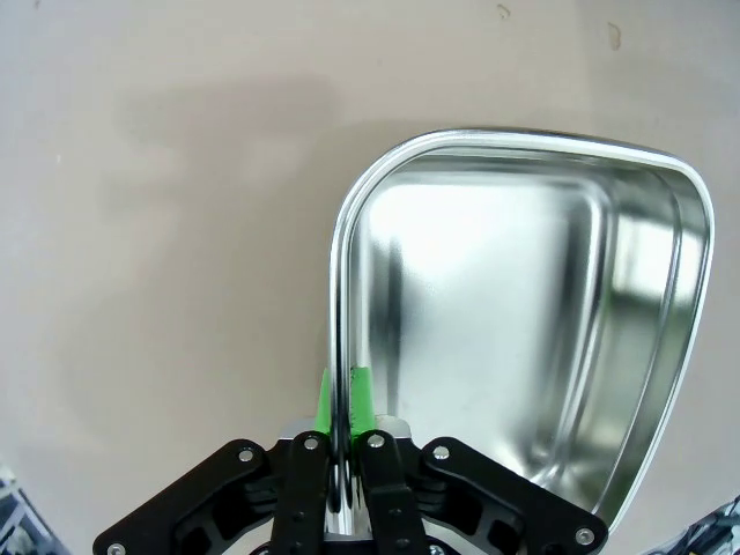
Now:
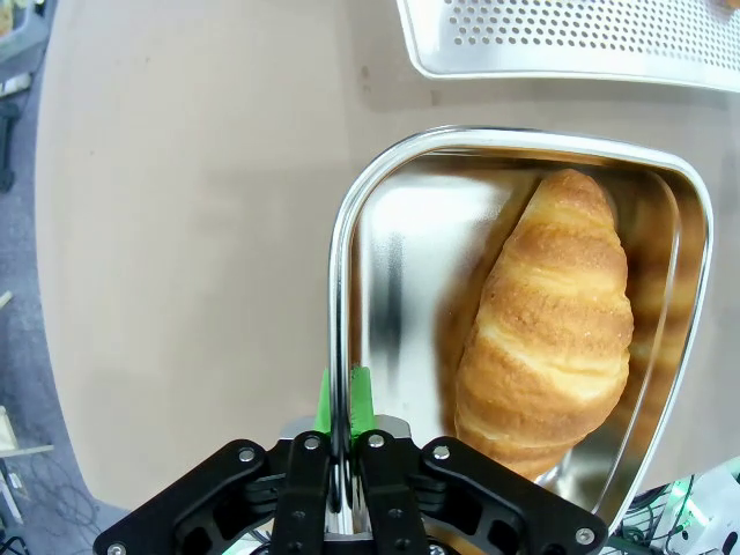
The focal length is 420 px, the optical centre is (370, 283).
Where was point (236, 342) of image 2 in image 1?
hidden
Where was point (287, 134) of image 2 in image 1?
[351, 108]
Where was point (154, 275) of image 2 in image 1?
[134, 402]
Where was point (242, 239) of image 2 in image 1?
[285, 331]
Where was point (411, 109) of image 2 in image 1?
[582, 53]
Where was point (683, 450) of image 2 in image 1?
out of view
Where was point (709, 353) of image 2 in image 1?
out of view
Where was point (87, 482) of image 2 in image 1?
out of view
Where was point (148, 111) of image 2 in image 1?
[50, 101]
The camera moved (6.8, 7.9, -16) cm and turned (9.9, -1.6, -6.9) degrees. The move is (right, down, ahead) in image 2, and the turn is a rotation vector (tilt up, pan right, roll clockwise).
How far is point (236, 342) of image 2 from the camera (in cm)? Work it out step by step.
Same point in image 1: hidden, so can't triangulate
Depth by eye ≈ 33.7 cm
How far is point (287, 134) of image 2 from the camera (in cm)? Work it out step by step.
Same point in image 1: (351, 108)
Lens distortion: too large to triangulate
Depth by eye ≈ 31.0 cm
